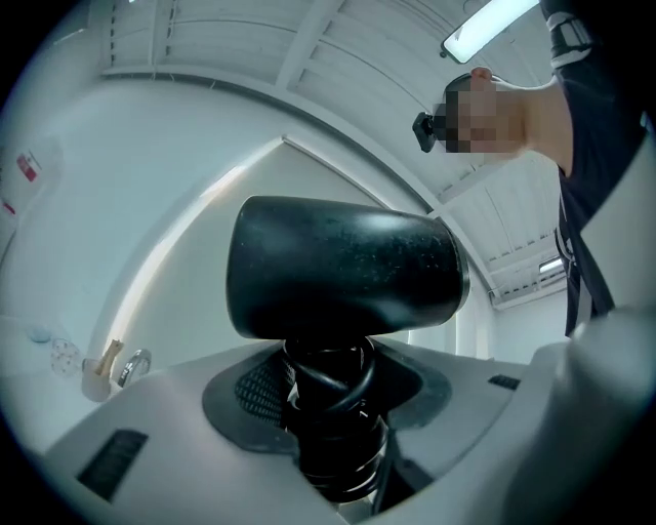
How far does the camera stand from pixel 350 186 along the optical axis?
4.391 ft

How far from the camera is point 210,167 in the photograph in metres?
0.584

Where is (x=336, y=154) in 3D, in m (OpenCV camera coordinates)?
(0.084, -0.961, 1.210)

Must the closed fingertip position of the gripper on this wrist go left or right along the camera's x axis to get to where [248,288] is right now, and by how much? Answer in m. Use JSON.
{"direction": "left", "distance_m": 0.048}

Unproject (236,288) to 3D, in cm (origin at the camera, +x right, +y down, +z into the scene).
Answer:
(-4.7, 1.4, 7.3)

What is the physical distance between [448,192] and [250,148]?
6.383 ft

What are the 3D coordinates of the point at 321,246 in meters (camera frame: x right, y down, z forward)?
(-0.003, -0.008, 0.079)

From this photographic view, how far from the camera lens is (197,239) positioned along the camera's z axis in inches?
23.36

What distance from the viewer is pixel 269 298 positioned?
2.95 inches

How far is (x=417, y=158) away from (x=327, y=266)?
1831 mm

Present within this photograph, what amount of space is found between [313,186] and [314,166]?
261 mm

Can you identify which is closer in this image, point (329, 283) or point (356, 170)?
point (329, 283)

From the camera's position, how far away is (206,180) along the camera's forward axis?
0.585m

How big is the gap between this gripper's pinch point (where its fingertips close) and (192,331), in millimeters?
689

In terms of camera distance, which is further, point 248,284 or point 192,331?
point 192,331

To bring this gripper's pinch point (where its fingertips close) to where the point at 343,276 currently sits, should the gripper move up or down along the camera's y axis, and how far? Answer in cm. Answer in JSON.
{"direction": "up", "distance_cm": 4.6}

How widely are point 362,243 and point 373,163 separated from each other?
5.801 feet

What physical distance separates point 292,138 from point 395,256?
5.092 feet

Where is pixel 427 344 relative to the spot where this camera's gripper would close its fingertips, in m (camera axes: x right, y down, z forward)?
(0.700, 0.523, 0.794)

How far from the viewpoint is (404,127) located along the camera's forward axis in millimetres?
1067

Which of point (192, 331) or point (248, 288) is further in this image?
point (192, 331)

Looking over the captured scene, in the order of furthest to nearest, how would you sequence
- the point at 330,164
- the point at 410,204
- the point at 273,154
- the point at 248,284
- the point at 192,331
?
1. the point at 410,204
2. the point at 330,164
3. the point at 273,154
4. the point at 192,331
5. the point at 248,284

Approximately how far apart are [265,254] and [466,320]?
2660 mm

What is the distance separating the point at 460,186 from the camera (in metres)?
1.245

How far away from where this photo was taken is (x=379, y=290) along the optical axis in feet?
0.263

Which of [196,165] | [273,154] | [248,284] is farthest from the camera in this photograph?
[273,154]

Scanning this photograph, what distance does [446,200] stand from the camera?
138.6 centimetres
